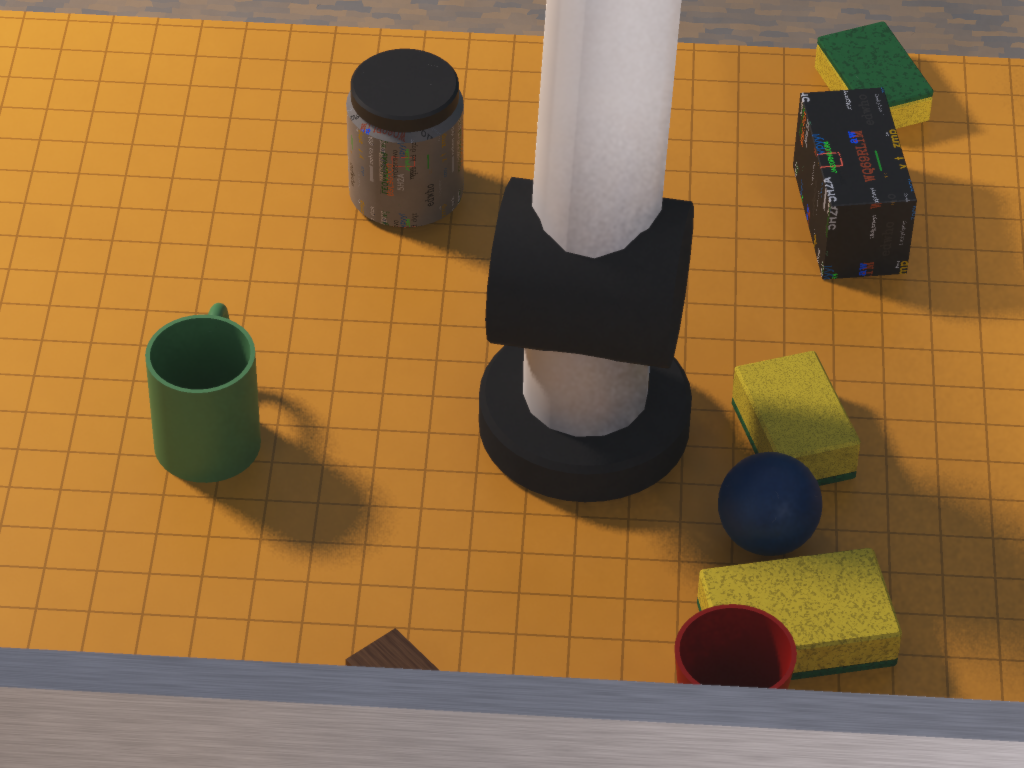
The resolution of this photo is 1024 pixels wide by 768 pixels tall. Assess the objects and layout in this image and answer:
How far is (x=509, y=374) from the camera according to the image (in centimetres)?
214.7

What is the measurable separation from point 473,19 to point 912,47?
0.46m

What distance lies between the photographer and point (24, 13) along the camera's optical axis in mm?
2451

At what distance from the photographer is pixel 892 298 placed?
225.1 centimetres

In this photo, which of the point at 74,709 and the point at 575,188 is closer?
the point at 74,709

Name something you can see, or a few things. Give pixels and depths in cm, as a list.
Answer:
- jar (405, 138): 222.8 cm

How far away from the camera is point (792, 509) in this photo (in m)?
2.04

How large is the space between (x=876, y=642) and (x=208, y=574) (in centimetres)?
42.6

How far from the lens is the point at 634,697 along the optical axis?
50.54 inches

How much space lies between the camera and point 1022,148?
92.95 inches

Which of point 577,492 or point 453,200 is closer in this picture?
point 577,492

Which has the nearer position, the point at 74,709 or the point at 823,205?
the point at 74,709

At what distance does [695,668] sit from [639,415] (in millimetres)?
233

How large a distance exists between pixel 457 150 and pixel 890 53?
34.9cm

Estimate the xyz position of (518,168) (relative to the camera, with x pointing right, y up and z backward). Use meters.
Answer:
(0.005, 0.155, -2.339)

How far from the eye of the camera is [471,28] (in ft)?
11.08

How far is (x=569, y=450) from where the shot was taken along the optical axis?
2100mm

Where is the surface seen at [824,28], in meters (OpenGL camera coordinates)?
(0.326, 0.371, -3.385)
